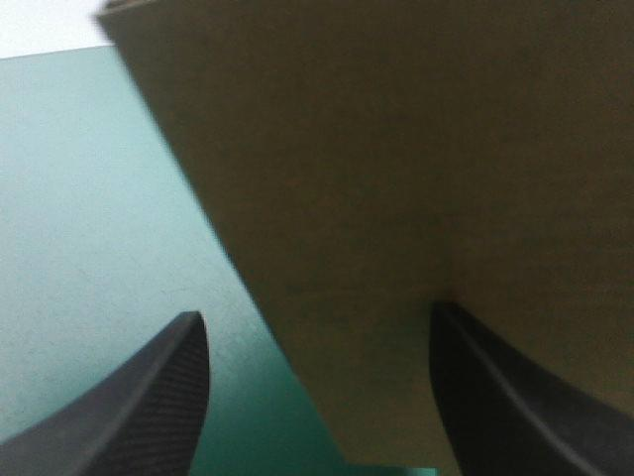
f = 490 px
Prompt: Tell me if pixel x=542, y=252 is beyond 5 centimetres from the camera. Yes or no?
Response: yes

Prompt: Who's farther from the camera here, pixel x=40, y=63 or pixel x=600, y=416?
Response: pixel x=40, y=63

Prompt: Does pixel x=324, y=38 lie beyond 14 centimetres of the camera? Yes or no?
Response: no

Prompt: Estimate how far from the lens pixel x=237, y=119 is. Give it in cm.
Response: around 9.8 centimetres

Prompt: Say the depth of pixel x=117, y=345. Give it in cm.
Response: around 37.4 centimetres

